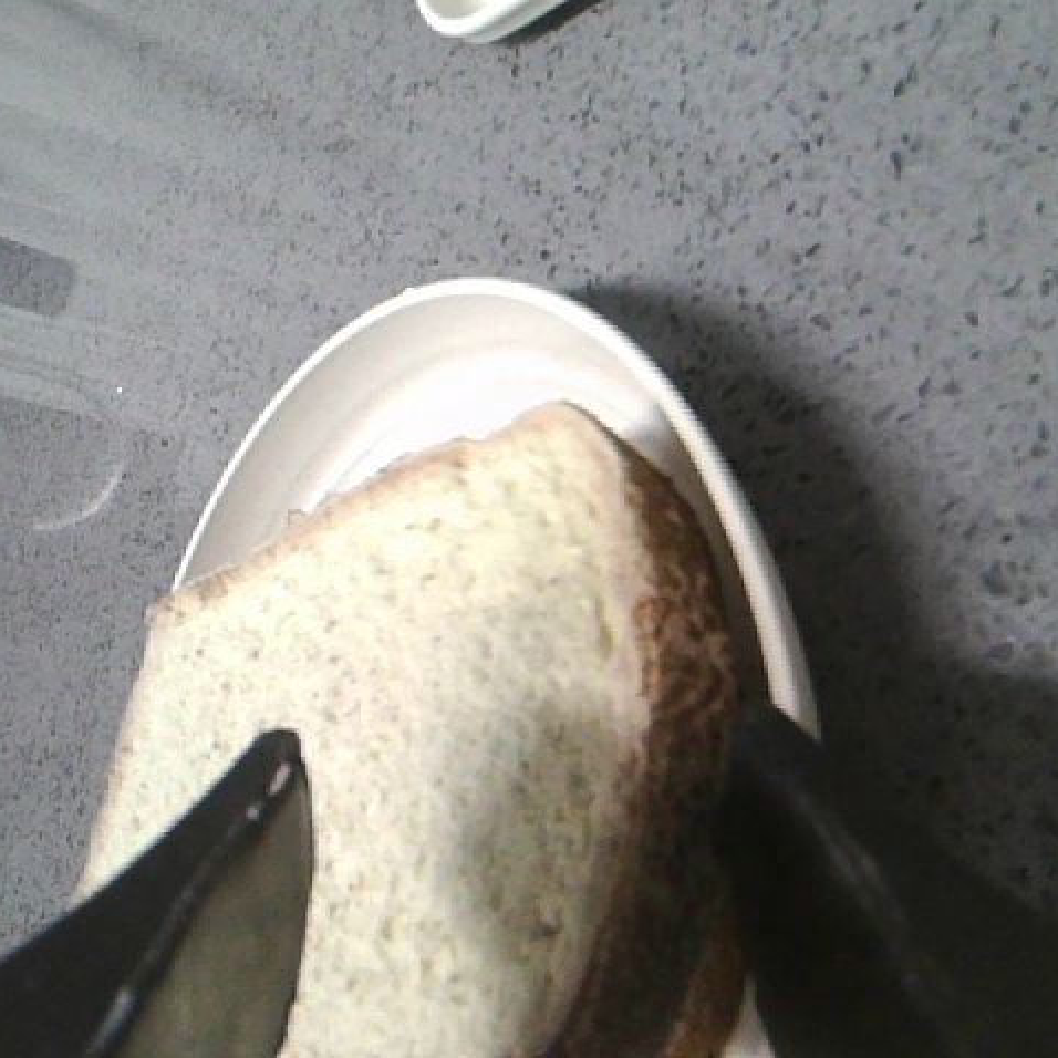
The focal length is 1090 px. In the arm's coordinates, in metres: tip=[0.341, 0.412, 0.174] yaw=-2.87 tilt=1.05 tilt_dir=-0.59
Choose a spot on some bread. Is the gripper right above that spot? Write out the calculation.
Bread: pixel (483, 636)
Going straight down, the gripper lands at: (595, 804)
Error right in the picture ≈ -0.020 m
Error up in the picture ≈ 0.023 m
Picture right, in the arm's axes = (cos(yaw), sin(yaw)) = (cos(-2.87), sin(-2.87)) = (-0.963, -0.268)
Picture up, in the arm's axes = (-sin(yaw), cos(yaw)) = (0.268, -0.963)
Move = error right × picture right + error up × picture up = -0.020 × (-0.963, -0.268) + 0.023 × (0.268, -0.963) = (0.025, -0.017) m
Goal = tip + move = (0.341, 0.412) + (0.025, -0.017) = (0.366, 0.395) m
Distance to move = √(0.025² + (-0.017)²) = 0.030 m
Lined up (within 0.02 m)? 0.030 ≥ 0.02, so no
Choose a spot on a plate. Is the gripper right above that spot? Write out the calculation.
Plate: pixel (445, 361)
Going straight down, the gripper lands at: (595, 804)
Error right in the picture ≈ -0.066 m
Error up in the picture ≈ 0.093 m
Picture right, in the arm's axes = (cos(yaw), sin(yaw)) = (cos(-2.87), sin(-2.87)) = (-0.963, -0.268)
Picture up, in the arm's axes = (-sin(yaw), cos(yaw)) = (0.268, -0.963)
Move = error right × picture right + error up × picture up = -0.066 × (-0.963, -0.268) + 0.093 × (0.268, -0.963) = (0.088, -0.072) m
Goal = tip + move = (0.341, 0.412) + (0.088, -0.072) = (0.429, 0.340) m
Distance to move = √(0.088² + (-0.072)²) = 0.114 m
Lined up (within 0.02 m)? 0.114 ≥ 0.02, so no
